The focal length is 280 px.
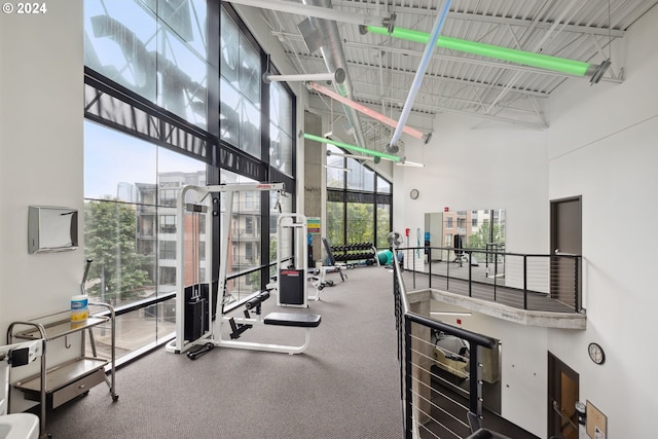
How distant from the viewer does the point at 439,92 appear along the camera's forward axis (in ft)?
24.8

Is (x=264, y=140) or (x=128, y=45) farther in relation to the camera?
(x=264, y=140)

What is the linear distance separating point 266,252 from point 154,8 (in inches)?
202

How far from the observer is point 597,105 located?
4.59 m

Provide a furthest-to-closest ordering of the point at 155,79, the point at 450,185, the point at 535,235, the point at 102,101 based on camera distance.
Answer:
the point at 450,185
the point at 535,235
the point at 155,79
the point at 102,101

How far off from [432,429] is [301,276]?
3156 mm

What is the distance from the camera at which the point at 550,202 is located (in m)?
6.02

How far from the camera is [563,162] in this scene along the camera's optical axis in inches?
218

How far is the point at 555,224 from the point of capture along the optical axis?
5.95m

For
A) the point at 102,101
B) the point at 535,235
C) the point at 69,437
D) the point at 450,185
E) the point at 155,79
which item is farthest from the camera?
the point at 450,185

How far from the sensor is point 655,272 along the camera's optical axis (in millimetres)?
3457

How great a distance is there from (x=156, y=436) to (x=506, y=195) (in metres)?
7.98

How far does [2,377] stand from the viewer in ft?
5.38

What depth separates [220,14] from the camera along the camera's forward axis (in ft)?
17.0

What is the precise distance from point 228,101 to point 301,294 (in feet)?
13.5

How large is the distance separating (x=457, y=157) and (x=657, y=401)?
646cm

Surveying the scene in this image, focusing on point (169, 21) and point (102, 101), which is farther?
point (169, 21)

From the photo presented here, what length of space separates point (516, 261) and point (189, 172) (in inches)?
295

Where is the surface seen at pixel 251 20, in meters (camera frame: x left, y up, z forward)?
(1.75, 4.49, 6.25)

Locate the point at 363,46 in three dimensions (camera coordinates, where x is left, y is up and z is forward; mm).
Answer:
(-666, 3342, 5371)

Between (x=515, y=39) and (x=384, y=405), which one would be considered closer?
(x=384, y=405)

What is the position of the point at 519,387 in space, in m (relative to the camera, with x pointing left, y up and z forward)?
(-4.12, -3.62, 6.00)

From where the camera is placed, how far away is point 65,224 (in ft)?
8.05
